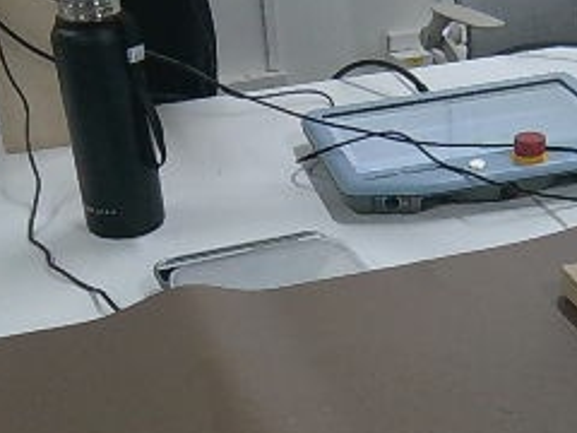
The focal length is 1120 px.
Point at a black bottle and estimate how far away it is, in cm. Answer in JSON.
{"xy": [97, 42], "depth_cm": 90.3}
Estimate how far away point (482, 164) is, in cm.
101.3
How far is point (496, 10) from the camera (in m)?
2.17
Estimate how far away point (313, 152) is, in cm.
109.6
